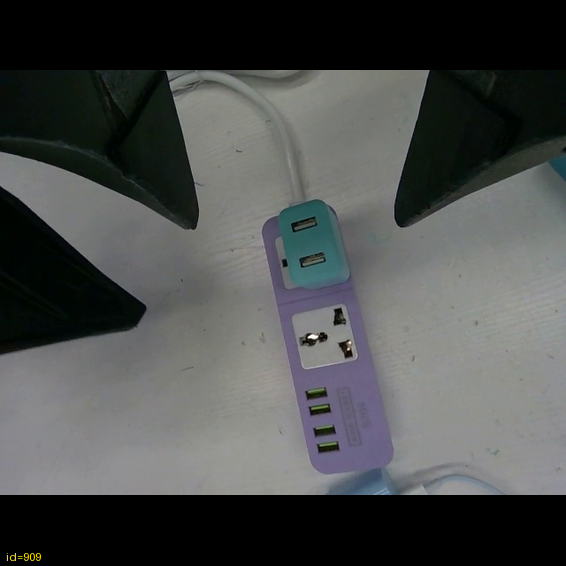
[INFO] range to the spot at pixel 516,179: 21.5 centimetres
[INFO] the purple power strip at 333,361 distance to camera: 20.2 centimetres
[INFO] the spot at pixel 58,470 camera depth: 27.6 centimetres
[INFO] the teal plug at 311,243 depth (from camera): 16.6 centimetres
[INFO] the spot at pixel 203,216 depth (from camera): 26.5 centimetres
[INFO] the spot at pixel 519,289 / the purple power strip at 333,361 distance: 12.3 centimetres
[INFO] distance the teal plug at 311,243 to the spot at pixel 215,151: 14.6 centimetres
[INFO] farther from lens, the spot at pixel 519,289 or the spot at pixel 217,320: The spot at pixel 217,320
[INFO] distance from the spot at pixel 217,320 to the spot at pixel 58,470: 18.3 centimetres
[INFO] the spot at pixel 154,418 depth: 25.9 centimetres
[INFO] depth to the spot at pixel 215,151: 26.8 centimetres
